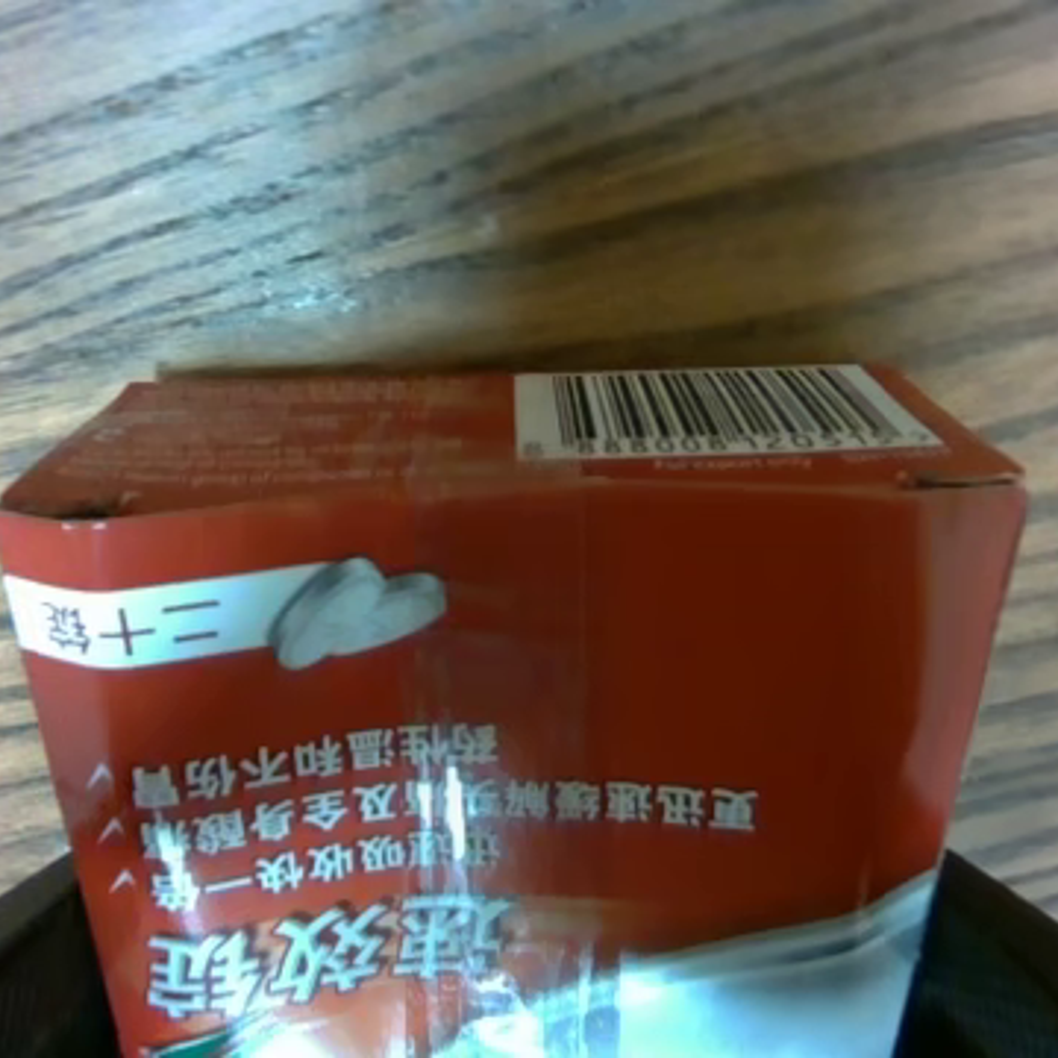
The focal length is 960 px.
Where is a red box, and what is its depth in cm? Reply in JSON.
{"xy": [504, 645], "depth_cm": 6.3}
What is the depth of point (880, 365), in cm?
8.8
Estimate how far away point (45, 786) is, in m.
0.11
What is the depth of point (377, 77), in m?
0.08
